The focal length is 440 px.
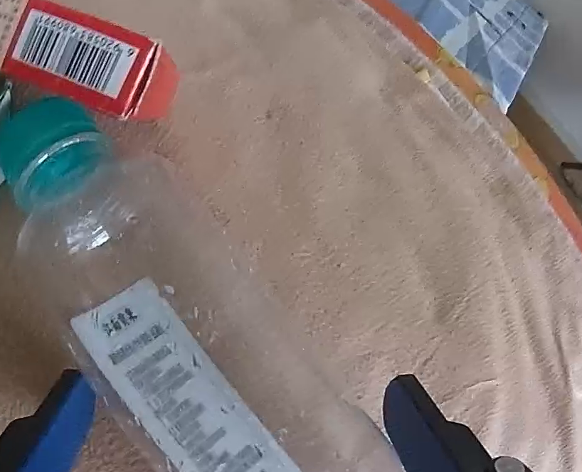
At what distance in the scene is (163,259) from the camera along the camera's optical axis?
143 millimetres

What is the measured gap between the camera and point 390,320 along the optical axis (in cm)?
17.6

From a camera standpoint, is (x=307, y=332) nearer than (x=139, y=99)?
No

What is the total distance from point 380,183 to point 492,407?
122 millimetres

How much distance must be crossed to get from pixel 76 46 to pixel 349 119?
0.512 feet

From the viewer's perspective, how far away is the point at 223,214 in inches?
6.42

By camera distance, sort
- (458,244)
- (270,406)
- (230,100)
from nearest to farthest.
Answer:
(270,406), (230,100), (458,244)

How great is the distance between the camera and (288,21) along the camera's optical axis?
24.9 centimetres

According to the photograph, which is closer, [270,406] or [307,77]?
[270,406]

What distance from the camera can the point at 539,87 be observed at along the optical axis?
140.3 centimetres

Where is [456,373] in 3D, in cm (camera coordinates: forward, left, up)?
(18.0, -7.6, -6.0)

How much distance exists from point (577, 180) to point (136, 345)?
1531 millimetres

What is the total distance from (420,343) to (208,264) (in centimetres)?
9.5

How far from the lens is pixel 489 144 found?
0.286 m

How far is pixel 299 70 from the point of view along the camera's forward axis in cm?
22.8

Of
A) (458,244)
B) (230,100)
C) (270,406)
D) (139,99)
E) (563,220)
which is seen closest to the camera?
(139,99)

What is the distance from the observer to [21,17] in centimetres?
8.8

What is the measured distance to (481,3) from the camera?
0.720 metres

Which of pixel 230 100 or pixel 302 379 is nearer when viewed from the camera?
pixel 302 379

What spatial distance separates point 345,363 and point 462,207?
12.5 cm

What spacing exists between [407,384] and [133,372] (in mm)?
75

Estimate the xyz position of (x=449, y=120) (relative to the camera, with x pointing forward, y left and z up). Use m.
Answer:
(0.274, -0.107, 0.077)

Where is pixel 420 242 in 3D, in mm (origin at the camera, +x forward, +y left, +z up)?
(205, -62, -3)
